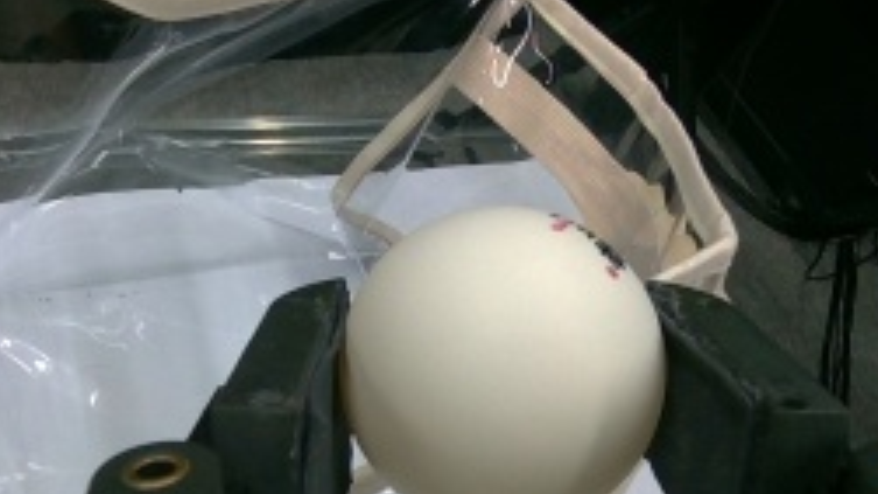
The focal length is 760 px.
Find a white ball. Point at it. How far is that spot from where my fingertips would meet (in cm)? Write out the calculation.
Where the fingertips would meet: pixel (492, 355), depth ≈ 11.2 cm
White ball: pixel (501, 366), depth ≈ 8.1 cm
Ahead = object depth - fingertip depth = 8.1 - 11.2 = -3.1 cm
Right of the fingertips ≈ -0.1 cm
Down from the fingertips ≈ -0.1 cm
Total distance = sqrt(ahead^2 + right^2 + down^2) = sqrt((-3.1)^2 + (-0.1)^2 + (-0.1)^2) = 3.1 cm
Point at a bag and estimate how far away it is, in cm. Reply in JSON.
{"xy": [106, 152], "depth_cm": 32.9}
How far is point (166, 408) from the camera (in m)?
0.353
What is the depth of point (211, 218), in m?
0.417
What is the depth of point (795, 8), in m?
1.332
